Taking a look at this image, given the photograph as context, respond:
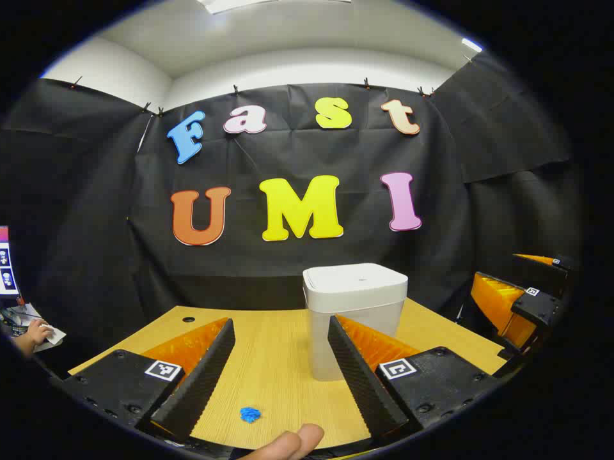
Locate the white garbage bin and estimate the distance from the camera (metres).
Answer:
(355, 294), 0.309 metres

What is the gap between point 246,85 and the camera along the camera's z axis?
872mm

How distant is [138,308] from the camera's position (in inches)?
26.28

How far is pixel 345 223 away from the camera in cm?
81.6

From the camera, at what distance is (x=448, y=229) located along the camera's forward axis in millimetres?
791

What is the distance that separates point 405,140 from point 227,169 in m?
0.867

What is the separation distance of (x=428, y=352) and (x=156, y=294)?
1032mm

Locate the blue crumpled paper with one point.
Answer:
(250,414)

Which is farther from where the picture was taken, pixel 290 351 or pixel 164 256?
pixel 164 256

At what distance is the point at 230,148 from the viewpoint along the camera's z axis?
2.679 feet

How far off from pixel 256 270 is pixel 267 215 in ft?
0.829

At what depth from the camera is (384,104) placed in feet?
2.824

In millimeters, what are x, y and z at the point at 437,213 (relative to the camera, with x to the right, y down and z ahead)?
(611, -88, 812)

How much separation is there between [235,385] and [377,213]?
2.716 ft

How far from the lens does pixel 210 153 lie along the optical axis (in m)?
0.808

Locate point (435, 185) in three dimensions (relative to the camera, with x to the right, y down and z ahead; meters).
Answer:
(0.620, -0.241, 0.818)

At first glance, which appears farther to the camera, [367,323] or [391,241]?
[391,241]

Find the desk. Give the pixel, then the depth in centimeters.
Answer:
[274, 364], 41.9 centimeters

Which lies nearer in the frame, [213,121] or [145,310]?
[145,310]

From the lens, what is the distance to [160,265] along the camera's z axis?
2.382 ft
